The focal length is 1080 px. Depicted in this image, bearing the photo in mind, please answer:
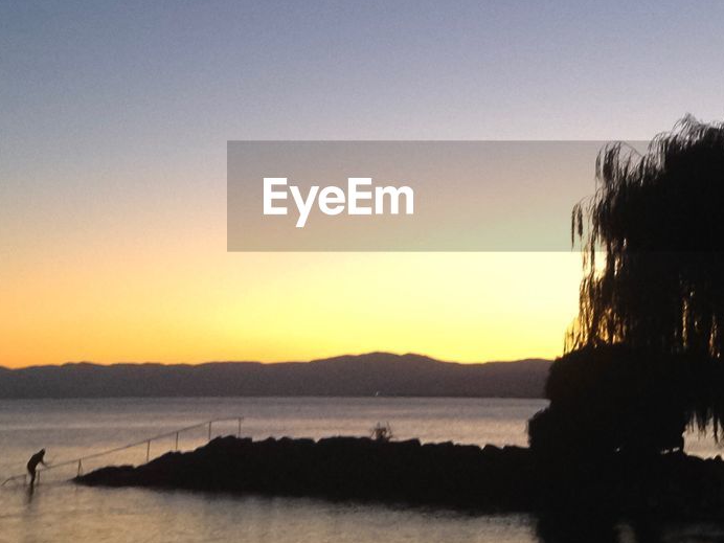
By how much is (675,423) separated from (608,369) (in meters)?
5.14

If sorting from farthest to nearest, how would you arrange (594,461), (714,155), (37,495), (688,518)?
(37,495) → (594,461) → (688,518) → (714,155)

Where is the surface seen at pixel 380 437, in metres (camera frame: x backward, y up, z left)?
(-77.76, -11.72, -1.36)

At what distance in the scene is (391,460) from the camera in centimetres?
6679

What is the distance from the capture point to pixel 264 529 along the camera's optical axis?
5142 cm

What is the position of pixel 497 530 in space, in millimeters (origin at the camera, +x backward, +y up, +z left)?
(-47347, -11160, -5881)

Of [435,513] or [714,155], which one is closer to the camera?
[714,155]

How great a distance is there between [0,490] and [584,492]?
140 feet

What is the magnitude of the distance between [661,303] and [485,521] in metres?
27.3

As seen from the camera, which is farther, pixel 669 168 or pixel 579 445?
pixel 579 445

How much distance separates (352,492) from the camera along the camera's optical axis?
65.5 metres

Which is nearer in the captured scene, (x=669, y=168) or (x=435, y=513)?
(x=669, y=168)

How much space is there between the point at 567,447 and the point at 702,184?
104 feet

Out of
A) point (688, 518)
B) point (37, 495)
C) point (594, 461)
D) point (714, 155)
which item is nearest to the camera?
point (714, 155)

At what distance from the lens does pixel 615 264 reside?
90.0ft

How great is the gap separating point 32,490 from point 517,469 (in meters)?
34.6

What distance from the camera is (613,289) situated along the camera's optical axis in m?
27.2

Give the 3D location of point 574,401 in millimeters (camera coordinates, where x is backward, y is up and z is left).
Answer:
(-53036, -6335, -10440)

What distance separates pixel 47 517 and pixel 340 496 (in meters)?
16.3

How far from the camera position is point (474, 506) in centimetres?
5721

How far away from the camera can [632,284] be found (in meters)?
26.7

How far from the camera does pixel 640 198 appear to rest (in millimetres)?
27024

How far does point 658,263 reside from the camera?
86.1 feet
